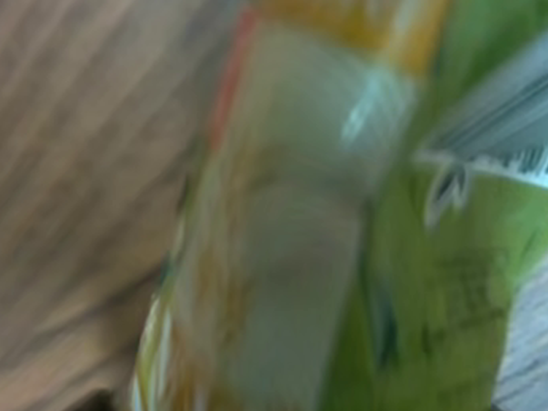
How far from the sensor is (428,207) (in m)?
0.073

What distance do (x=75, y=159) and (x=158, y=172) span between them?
0.018 metres

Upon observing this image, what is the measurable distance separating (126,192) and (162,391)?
4.9 centimetres

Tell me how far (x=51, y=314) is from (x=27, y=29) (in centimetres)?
6.2

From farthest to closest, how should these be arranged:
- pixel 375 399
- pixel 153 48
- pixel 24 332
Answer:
pixel 24 332 > pixel 153 48 > pixel 375 399

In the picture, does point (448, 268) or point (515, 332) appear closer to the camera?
point (448, 268)

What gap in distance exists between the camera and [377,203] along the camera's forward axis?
0.229ft

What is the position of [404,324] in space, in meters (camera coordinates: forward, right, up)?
(0.069, 0.018, -0.016)

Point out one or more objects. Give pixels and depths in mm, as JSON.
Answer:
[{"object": "yellow-green packet", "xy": [416, 264], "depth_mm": 71}]

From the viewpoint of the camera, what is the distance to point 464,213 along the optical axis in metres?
0.076

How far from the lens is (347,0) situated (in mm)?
74

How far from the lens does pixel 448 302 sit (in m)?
0.074

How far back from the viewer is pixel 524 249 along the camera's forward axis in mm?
90

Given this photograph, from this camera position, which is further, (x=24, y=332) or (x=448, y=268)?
(x=24, y=332)

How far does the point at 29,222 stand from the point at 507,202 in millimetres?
95

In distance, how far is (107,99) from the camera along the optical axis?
0.331 feet

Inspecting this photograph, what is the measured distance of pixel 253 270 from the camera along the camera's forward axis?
0.222ft

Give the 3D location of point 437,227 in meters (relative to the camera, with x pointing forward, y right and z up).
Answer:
(0.074, 0.024, -0.003)
